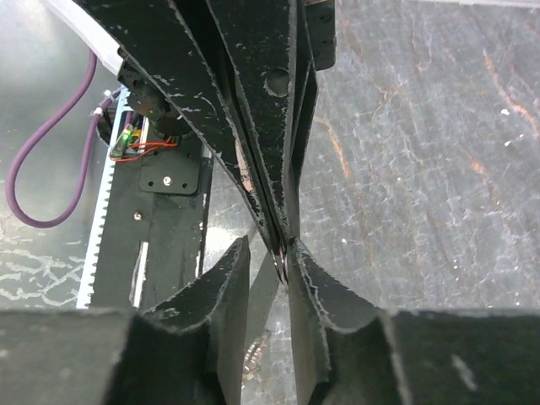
Q1. How far from the camera would you say the point at 5,249 is? Tell me briefly.
A1. Maybe 0.408 meters.

Q2. How far from the camera would you say the point at 281,359 is? Tell me briefly.
A2. Maybe 0.384 meters.

Q3. How far from the camera would you say the point at 287,24 is? Tell me briefly.
A3. Maybe 0.092 meters.

Q4. How far from the camera would you say the point at 184,148 is? Tell me briefly.
A4. Maybe 0.443 meters.

Q5. How far from the camera would you say the point at 321,228 is? Tell me briefly.
A5. Maybe 0.429 meters.

